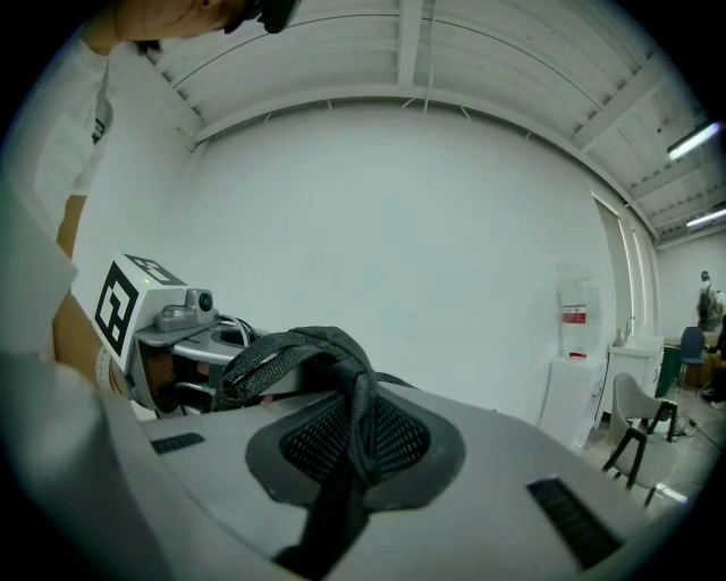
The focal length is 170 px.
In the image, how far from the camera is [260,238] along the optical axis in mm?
781

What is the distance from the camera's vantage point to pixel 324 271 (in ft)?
2.53

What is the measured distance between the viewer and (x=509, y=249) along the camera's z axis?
75.9 centimetres

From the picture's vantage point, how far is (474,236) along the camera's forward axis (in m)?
0.76

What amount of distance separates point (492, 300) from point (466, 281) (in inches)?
7.08

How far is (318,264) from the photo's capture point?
2.533 feet

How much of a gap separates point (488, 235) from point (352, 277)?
0.74 meters

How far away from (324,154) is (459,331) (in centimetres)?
116.5

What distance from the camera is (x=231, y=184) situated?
0.79m

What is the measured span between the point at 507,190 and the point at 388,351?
1.17 meters

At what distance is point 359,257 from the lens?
2.517 feet

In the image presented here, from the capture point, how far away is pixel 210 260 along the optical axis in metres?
0.76

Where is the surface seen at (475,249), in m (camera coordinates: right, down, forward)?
(0.560, -0.210, 0.755)

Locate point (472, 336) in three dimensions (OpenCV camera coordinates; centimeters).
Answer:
(52.6, 21.9, 73.3)

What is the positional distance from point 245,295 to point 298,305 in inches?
11.81

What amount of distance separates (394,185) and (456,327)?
75.7cm

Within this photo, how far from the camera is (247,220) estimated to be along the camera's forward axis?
0.79 m

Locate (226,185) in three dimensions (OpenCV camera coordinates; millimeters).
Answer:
(-845, -651, 789)
